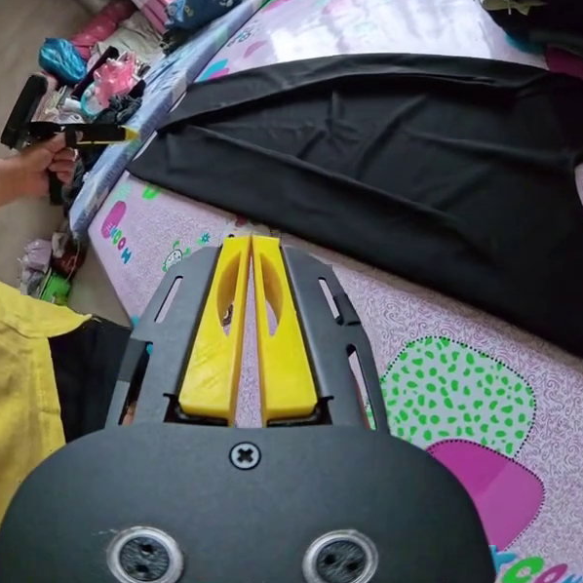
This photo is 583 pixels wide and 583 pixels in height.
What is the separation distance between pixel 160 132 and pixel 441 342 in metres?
0.87

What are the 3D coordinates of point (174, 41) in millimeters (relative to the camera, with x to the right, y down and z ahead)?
(-574, -1310, 957)

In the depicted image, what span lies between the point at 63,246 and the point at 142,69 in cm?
196.8

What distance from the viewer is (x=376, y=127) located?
0.32 m

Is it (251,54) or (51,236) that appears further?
(51,236)

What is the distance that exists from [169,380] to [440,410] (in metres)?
0.23

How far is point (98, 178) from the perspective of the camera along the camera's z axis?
72.6cm

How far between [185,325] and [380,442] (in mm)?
59

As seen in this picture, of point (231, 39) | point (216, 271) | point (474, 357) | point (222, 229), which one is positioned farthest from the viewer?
point (231, 39)

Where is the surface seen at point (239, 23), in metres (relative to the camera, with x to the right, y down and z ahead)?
(-0.158, -1.024, 0.717)

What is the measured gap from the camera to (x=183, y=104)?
2.224ft

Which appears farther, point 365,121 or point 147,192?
point 147,192

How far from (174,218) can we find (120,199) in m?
0.35

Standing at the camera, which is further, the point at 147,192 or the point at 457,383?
the point at 147,192

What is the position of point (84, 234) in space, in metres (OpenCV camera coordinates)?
(-0.700, -0.171, 0.742)

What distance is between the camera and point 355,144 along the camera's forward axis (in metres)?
0.33

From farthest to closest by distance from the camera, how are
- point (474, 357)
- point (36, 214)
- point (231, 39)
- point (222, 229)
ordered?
point (36, 214)
point (231, 39)
point (222, 229)
point (474, 357)

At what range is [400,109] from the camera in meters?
0.31

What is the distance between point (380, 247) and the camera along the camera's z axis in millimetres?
279

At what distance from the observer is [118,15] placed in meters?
1.32

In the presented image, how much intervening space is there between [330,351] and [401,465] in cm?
3.5

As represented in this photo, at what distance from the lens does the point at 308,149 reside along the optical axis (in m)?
0.37

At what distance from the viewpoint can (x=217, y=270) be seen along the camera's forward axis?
0.10 metres
